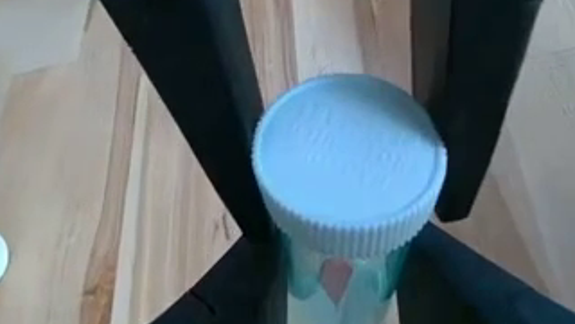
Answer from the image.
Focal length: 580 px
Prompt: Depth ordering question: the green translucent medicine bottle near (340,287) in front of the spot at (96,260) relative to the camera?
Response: Yes

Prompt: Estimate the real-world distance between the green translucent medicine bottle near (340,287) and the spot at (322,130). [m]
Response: About 0.028 m apart.

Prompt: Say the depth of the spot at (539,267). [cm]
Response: Looks like 21.0 cm.

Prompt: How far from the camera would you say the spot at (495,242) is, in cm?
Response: Maybe 21.9 cm.

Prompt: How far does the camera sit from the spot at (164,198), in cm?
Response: Around 27.1 cm.

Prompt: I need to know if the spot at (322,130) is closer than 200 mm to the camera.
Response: Yes

